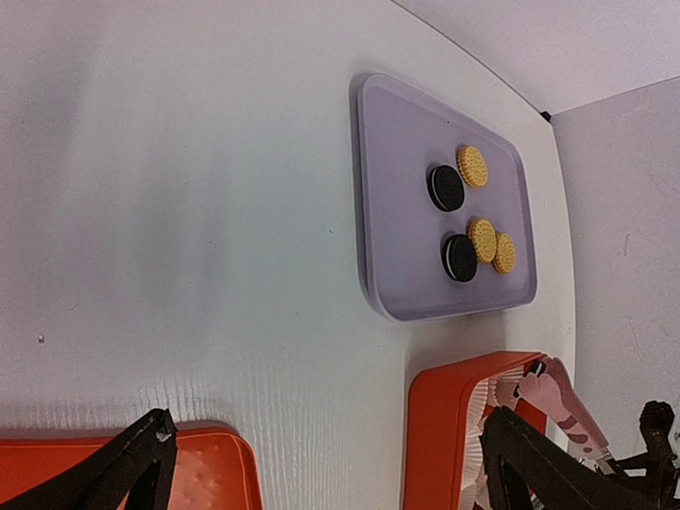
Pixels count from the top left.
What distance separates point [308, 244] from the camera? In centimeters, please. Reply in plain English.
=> In this image, the depth of point [308, 244] is roughly 24.8 cm.
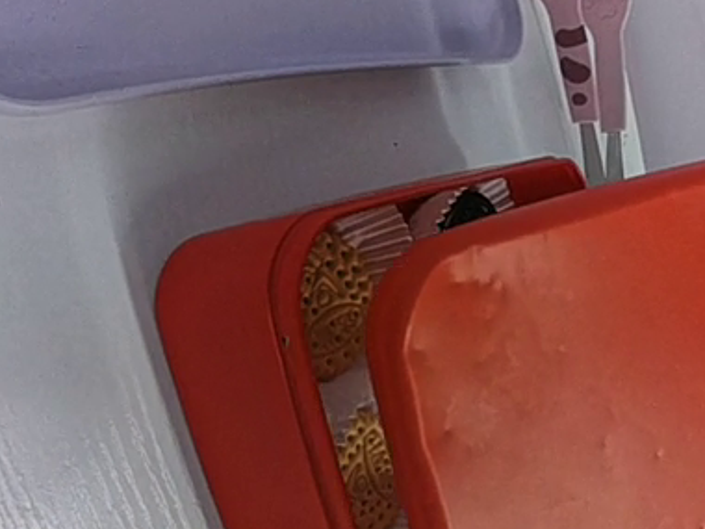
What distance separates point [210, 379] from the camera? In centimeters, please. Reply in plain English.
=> In this image, the depth of point [210, 379] is roughly 16.1 cm.
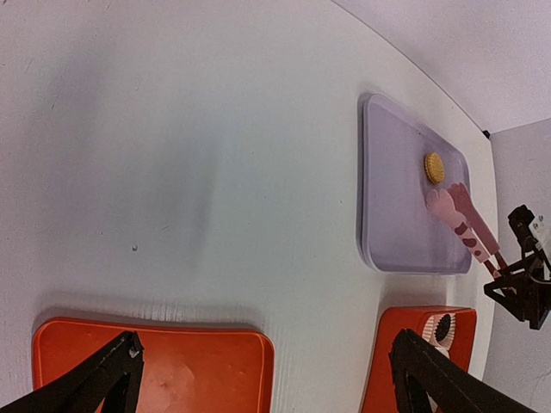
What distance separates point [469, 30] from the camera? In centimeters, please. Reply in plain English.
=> In this image, the depth of point [469, 30] is roughly 34.8 cm.
